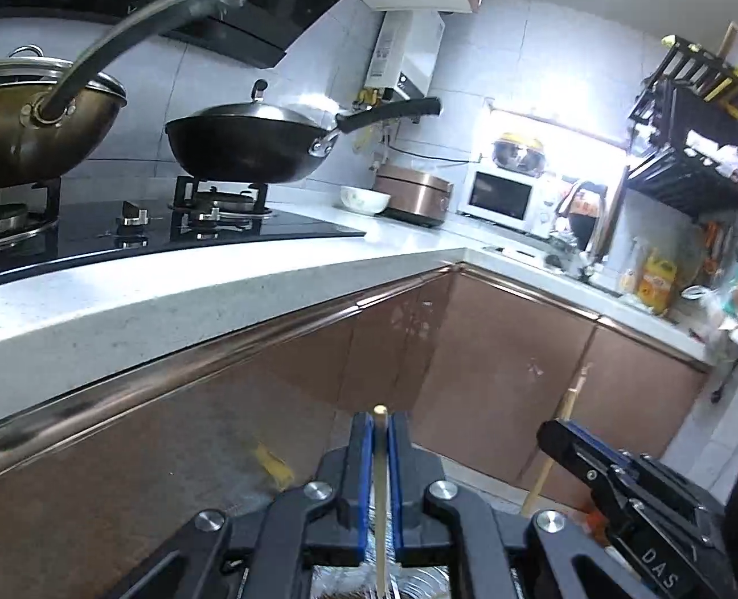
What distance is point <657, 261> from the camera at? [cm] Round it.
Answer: It's about 107 cm away.
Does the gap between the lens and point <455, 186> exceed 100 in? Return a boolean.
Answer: False
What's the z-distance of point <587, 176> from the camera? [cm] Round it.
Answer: The depth is 125 cm.
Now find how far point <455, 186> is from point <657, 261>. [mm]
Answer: Roughly 953 mm.
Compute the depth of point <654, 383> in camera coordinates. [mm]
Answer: About 762 mm.
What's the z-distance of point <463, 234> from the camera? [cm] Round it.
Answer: About 150 cm.
